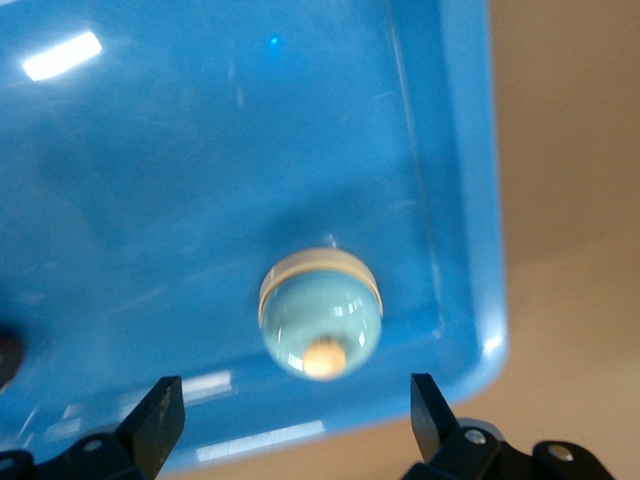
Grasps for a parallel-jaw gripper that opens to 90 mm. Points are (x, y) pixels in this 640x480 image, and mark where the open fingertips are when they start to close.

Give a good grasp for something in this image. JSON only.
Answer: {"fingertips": [[243, 317], [393, 296]]}

